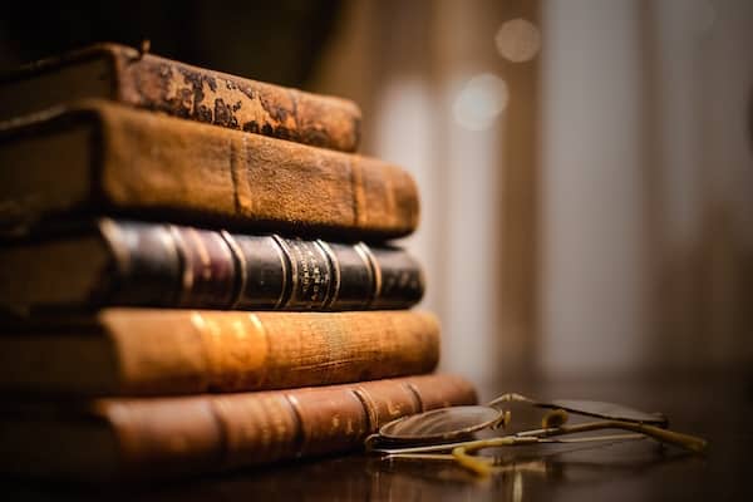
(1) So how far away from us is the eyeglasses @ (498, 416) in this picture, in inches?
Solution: 20.8 in
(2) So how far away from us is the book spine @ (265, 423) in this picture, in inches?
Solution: 18.8 in
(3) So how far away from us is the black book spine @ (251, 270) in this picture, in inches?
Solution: 19.4 in
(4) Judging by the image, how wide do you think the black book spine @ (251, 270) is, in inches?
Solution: 1.0 in
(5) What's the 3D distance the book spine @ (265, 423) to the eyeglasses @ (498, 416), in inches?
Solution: 4.0 in
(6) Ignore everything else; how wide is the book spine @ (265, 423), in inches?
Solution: 1.0 in
